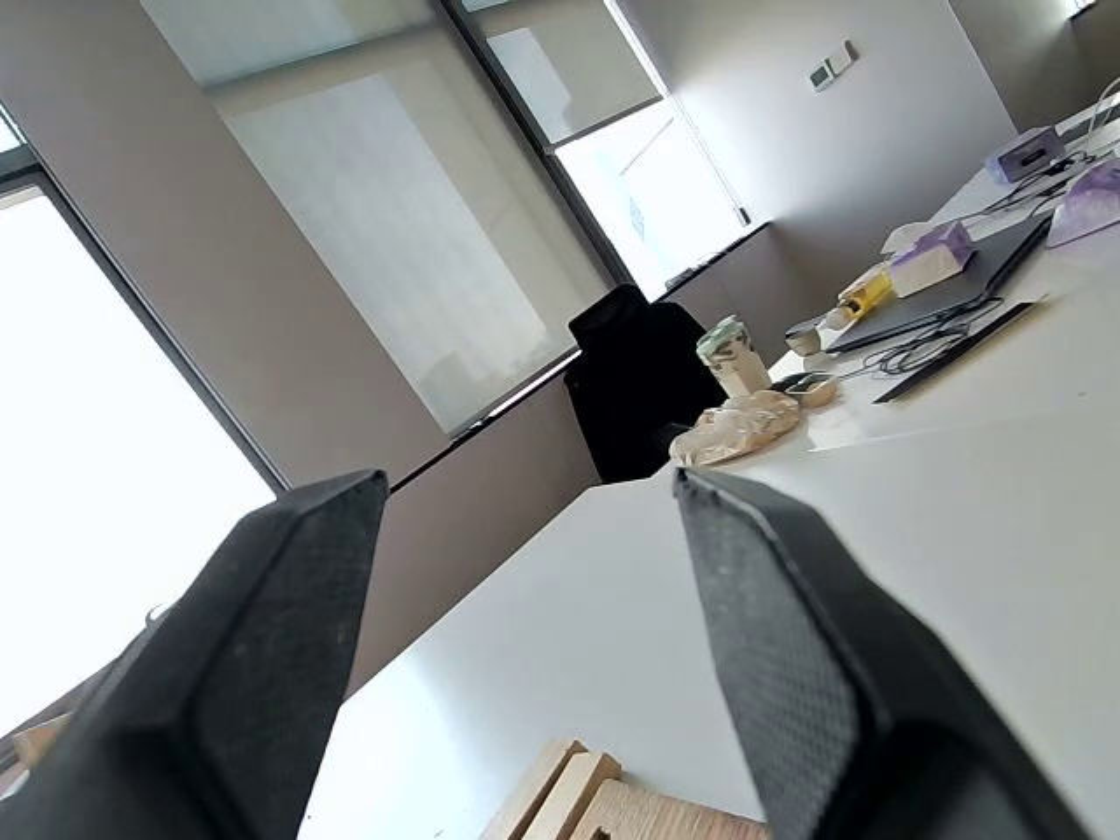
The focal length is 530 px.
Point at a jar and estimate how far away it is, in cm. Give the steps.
Location: (728, 354)
Edges: (713, 371), (753, 350)
Size in the image = √((753 − 713)² + (371 − 350)²) = 45 px
Real size ≈ 6.8 cm
Depth = focal length × real size ÷ size in the image = 530 × 6.8 ÷ 45 = 80.1 cm
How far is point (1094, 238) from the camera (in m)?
0.68
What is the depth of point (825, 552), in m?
0.07
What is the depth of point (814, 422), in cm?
72.4
